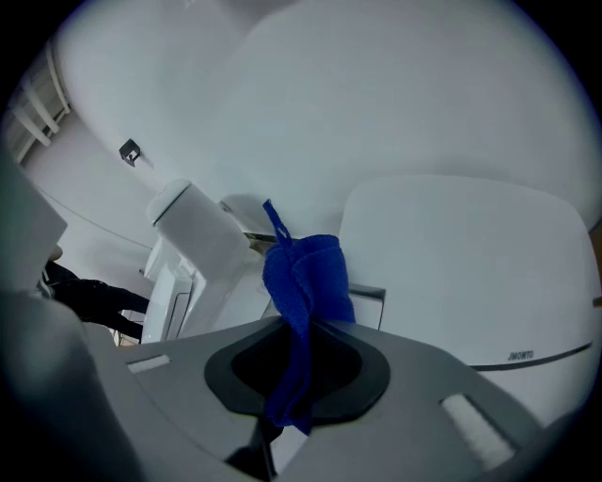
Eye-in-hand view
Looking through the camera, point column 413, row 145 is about 196 millimetres away.
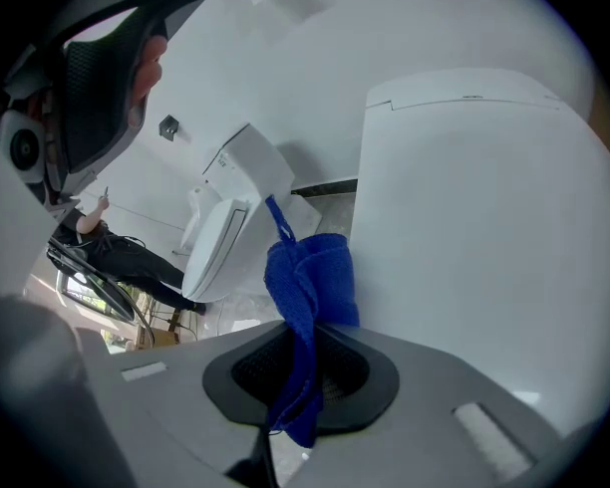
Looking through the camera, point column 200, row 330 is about 1207 millimetres away.
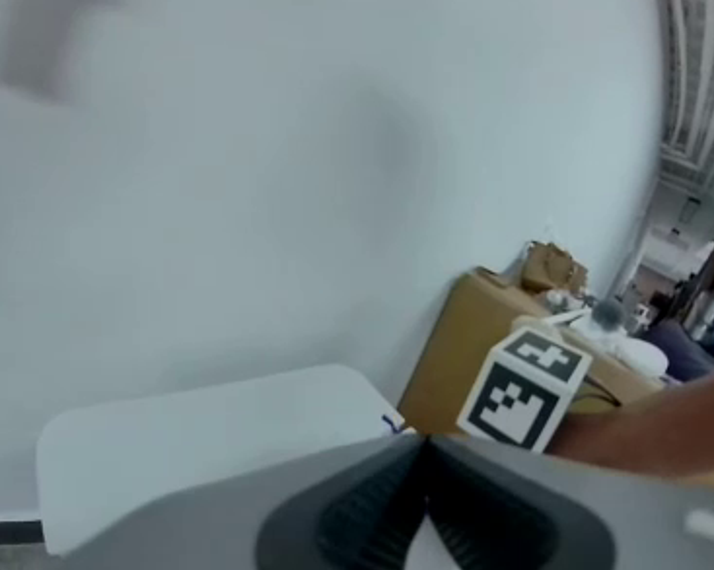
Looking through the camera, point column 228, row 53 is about 282 millimetres away.
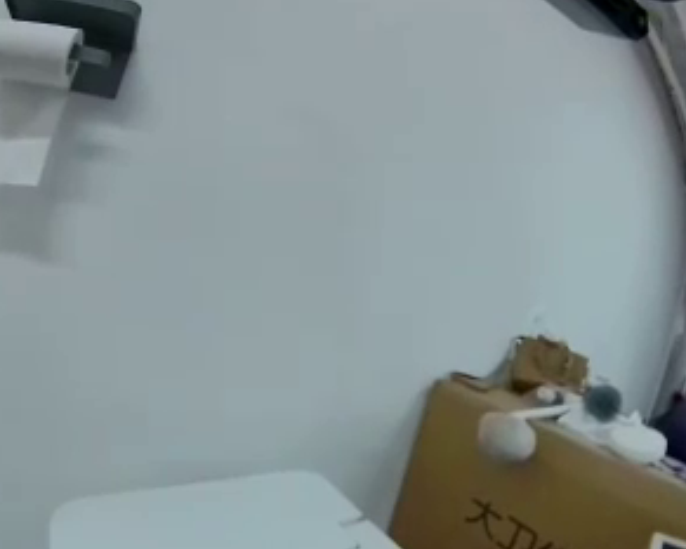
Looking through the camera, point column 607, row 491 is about 428 millimetres away.
